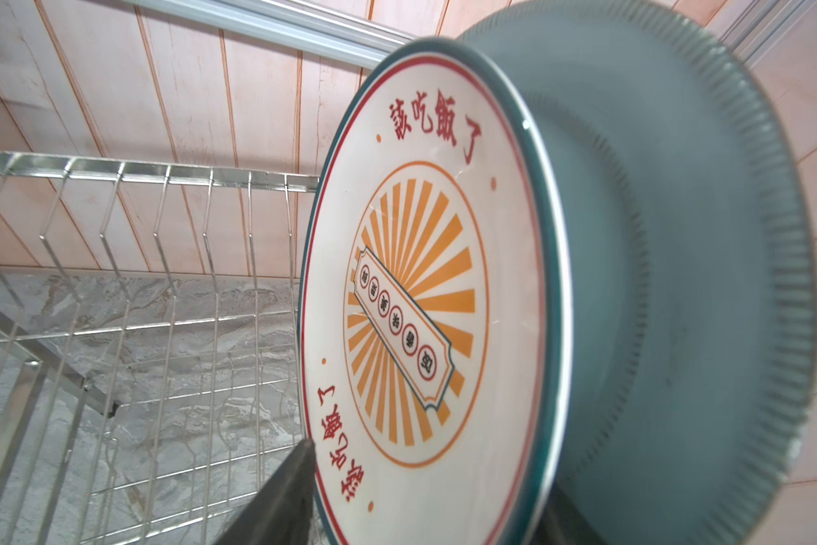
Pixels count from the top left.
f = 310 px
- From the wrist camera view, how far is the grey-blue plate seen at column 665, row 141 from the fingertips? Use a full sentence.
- From the fingertips, the distance to the grey-blue plate seen at column 665, row 141 comes to 0.107m.
